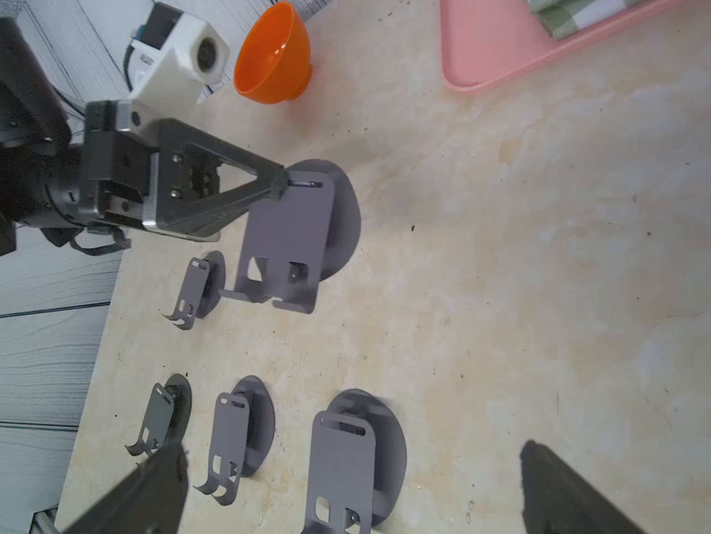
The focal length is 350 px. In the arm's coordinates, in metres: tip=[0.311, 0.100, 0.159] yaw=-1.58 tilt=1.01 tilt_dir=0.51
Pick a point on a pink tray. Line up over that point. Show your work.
Pink tray: pixel (496, 41)
Where the gripper would land: (510, 424)
Offset right in the image ≈ 0.030 m, ignoring height (the point only appears left of the landing spot because of the viewpoint)
Offset up in the image ≈ 0.257 m
Image right, in the arm's axes = (cos(yaw), sin(yaw)) = (cos(-1.58), sin(-1.58)) = (-0.009, -1.000)
Image up, in the arm's axes = (-sin(yaw), cos(yaw)) = (1.000, -0.009)
Move = offset right · image right + offset up · image up = 0.030 · (-0.009, -1.000) + 0.257 · (1.000, -0.009) = (0.257, -0.032) m
New position = tip + move = (0.311, 0.100) + (0.257, -0.032) = (0.568, 0.068) m
Length of the move = √(0.257² + (-0.032)²) = 0.259 m
Lined up already (within 0.02 m)? 0.259 ≥ 0.02, so no
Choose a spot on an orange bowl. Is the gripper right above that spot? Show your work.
Orange bowl: pixel (273, 72)
Where the gripper would land: (510, 424)
Offset right in the image ≈ -0.182 m
Offset up in the image ≈ 0.321 m
Image right, in the arm's axes = (cos(yaw), sin(yaw)) = (cos(-1.58), sin(-1.58)) = (-0.009, -1.000)
Image up, in the arm's axes = (-sin(yaw), cos(yaw)) = (1.000, -0.009)
Move = offset right · image right + offset up · image up = -0.182 · (-0.009, -1.000) + 0.321 · (1.000, -0.009) = (0.323, 0.179) m
New position = tip + move = (0.311, 0.100) + (0.323, 0.179) = (0.634, 0.279) m
Length of the move = √(0.323² + 0.179²) = 0.369 m
Lined up (within 0.02 m)? 0.369 ≥ 0.02, so no
